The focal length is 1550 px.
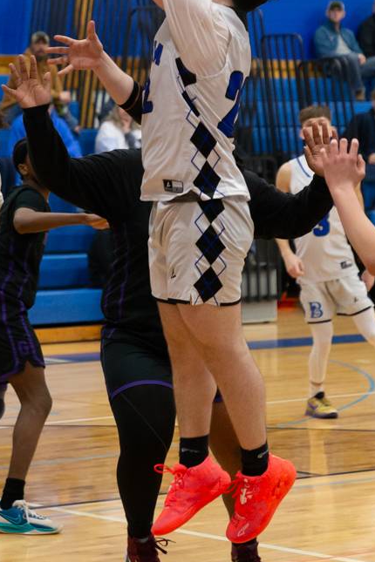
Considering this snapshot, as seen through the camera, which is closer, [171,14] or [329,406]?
[171,14]

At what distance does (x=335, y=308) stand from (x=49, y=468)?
2.66 m

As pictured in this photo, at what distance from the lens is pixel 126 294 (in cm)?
519

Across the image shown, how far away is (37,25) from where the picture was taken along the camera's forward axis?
1544cm

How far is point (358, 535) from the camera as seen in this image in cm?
598

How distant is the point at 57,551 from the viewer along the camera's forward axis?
573cm

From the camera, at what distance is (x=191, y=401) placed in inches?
189

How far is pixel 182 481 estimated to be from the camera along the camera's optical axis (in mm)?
4799

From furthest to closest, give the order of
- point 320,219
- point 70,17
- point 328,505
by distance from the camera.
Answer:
point 70,17 > point 328,505 > point 320,219

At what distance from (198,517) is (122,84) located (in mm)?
2288

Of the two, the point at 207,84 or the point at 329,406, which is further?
the point at 329,406

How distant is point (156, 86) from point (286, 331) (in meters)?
9.04

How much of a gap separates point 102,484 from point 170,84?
9.46 feet

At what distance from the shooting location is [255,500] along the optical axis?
489cm

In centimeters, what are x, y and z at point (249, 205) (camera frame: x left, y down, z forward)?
(-21, -25, 513)

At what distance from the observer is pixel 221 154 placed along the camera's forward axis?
4.62 meters

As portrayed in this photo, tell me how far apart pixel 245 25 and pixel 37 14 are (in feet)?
36.1

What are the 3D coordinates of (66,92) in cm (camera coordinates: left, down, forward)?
(111, -173, 1412)

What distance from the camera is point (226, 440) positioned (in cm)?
530

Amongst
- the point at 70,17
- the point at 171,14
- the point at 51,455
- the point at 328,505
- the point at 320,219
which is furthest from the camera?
the point at 70,17

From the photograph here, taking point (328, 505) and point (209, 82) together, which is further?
point (328, 505)

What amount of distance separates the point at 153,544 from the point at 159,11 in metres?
10.9

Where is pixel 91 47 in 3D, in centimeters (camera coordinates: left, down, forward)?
(29, -71, 468)
